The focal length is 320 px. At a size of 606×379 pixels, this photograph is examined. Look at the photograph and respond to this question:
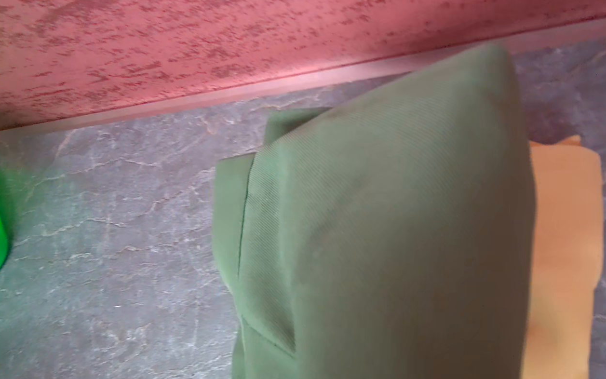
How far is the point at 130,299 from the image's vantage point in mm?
361

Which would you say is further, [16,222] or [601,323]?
[16,222]

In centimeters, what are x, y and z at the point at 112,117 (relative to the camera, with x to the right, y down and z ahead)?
(-24.8, -8.6, 46.3)

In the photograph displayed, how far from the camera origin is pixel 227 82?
39.8cm

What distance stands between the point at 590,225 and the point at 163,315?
1.181 ft

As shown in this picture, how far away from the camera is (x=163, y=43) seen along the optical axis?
348 millimetres

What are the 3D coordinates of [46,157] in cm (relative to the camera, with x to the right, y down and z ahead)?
(-35.3, -3.9, 49.4)

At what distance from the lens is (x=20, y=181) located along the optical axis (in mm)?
506

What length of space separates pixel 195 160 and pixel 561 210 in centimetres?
33.9

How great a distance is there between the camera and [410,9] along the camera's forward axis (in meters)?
0.273

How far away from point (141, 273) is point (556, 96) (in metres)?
0.420

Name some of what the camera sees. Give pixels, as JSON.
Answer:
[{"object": "ribbed fabric", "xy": [378, 277]}]

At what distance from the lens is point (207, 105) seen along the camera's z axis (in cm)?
39.4

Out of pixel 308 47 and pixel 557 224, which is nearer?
pixel 557 224

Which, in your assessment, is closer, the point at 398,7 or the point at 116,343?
the point at 398,7

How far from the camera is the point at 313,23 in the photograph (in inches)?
11.84

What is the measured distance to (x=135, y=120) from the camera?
440 millimetres

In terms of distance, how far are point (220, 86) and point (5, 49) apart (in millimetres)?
219
